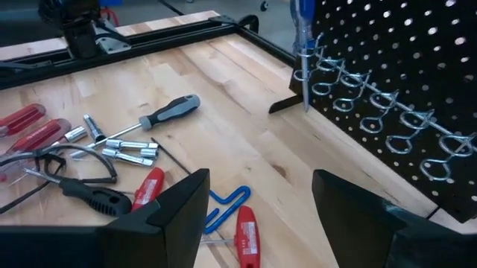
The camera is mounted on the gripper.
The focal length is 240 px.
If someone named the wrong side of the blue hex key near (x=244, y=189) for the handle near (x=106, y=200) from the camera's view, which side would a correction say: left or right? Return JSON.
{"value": "left"}

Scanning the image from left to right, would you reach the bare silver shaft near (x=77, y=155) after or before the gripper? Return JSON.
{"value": "before"}

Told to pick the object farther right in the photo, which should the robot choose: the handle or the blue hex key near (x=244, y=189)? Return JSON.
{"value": "the blue hex key"}

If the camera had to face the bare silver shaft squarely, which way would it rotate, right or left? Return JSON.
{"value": "left"}

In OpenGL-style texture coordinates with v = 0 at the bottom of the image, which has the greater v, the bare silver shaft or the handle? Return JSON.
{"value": "the bare silver shaft"}

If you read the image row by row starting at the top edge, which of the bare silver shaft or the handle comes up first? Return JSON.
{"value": "the bare silver shaft"}

